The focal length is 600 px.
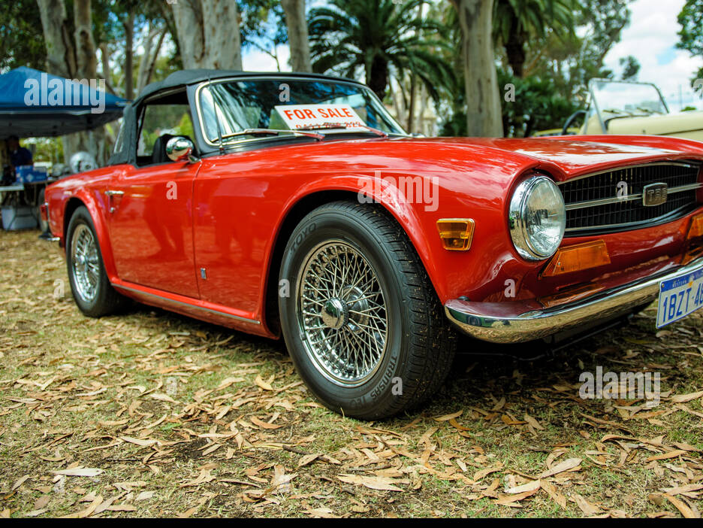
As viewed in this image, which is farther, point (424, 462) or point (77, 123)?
point (77, 123)

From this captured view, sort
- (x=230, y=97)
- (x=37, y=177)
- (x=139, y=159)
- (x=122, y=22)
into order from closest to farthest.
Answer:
(x=230, y=97) < (x=139, y=159) < (x=37, y=177) < (x=122, y=22)

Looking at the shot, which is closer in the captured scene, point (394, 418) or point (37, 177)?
point (394, 418)

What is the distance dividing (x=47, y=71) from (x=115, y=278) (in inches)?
566

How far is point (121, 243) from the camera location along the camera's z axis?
3.79m

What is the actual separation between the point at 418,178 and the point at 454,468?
1007 millimetres

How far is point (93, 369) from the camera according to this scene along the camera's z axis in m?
3.40

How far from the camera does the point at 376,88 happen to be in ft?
52.6

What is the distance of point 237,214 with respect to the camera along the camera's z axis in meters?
2.76

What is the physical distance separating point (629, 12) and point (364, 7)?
17982mm

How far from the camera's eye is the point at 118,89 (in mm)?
34246

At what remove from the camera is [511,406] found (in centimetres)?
248

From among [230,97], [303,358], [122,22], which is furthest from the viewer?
[122,22]

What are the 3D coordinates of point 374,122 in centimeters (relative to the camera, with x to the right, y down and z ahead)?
(14, -85, 356)

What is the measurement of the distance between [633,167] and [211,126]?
208 centimetres

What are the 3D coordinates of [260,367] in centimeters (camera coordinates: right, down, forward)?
(-47, 53, 318)

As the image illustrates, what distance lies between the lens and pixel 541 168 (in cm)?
204

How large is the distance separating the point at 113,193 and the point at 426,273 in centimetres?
246

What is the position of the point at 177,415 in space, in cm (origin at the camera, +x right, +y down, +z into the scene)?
(-75, 65, 271)

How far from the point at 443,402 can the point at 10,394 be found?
214cm

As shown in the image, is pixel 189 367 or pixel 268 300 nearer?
pixel 268 300

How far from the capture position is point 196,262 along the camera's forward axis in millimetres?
3084

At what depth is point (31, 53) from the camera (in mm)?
15875
